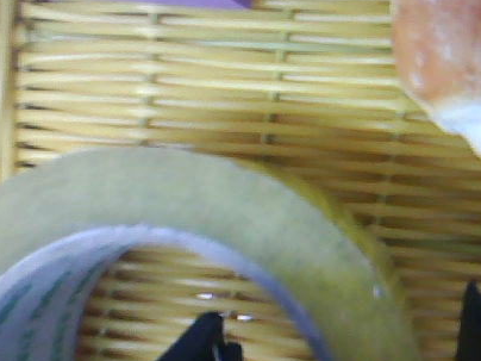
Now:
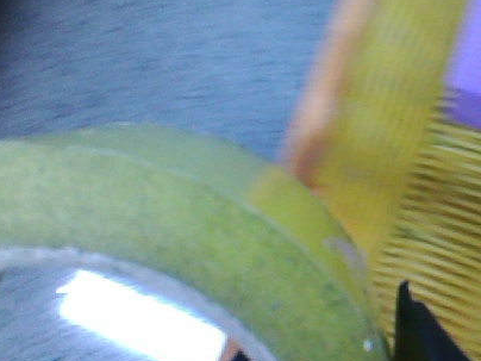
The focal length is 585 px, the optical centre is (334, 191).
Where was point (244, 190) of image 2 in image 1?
moved
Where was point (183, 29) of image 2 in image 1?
out of view
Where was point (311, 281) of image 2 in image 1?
moved
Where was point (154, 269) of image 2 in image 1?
moved
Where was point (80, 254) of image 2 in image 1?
moved
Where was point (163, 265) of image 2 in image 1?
moved
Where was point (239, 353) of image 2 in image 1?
on the gripper
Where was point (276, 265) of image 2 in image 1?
moved
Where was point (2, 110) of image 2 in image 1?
out of view
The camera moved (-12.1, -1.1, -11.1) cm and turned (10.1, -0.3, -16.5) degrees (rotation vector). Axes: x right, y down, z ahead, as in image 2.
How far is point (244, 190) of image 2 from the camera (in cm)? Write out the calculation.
Same point in image 1: it moved, so can't triangulate
Estimated depth ≈ 8.9 cm
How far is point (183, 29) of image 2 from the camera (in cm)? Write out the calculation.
Same point in image 1: out of view, so can't triangulate
Estimated depth ≈ 30.4 cm
